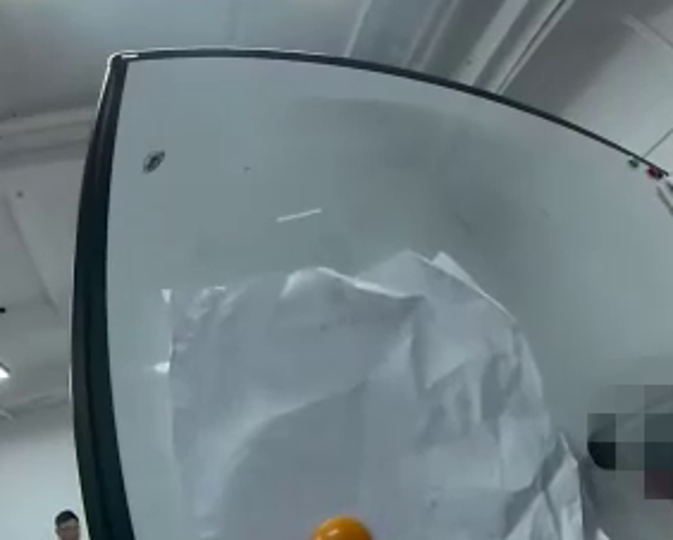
The depth of the spot at pixel (96,189) is 0.25 meters.
Seen from the camera, the spot at pixel (247,225) lies at a depth of 0.26 meters.
The segment joining the spot at pixel (502,149) and the spot at pixel (247,225) has a length of 0.36 meters.
